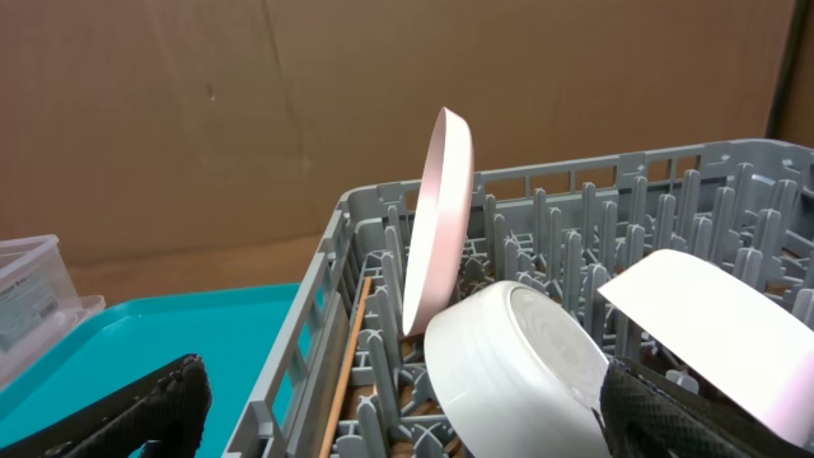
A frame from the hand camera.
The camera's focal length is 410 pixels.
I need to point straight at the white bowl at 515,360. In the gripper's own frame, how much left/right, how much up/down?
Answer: 5.1 centimetres to the right, 6.4 centimetres down
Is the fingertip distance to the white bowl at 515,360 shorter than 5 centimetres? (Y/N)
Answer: N
